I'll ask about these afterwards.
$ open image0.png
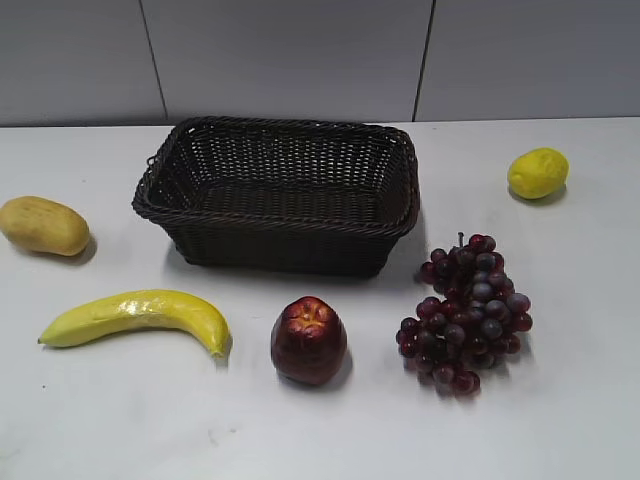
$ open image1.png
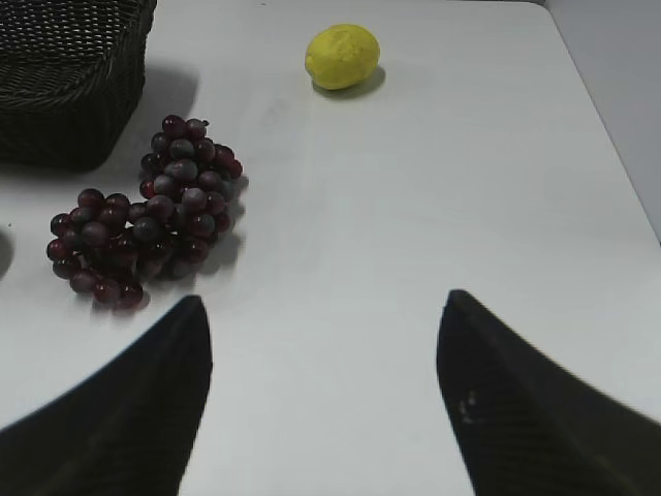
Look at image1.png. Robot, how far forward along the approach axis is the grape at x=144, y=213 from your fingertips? roughly 0.257 m
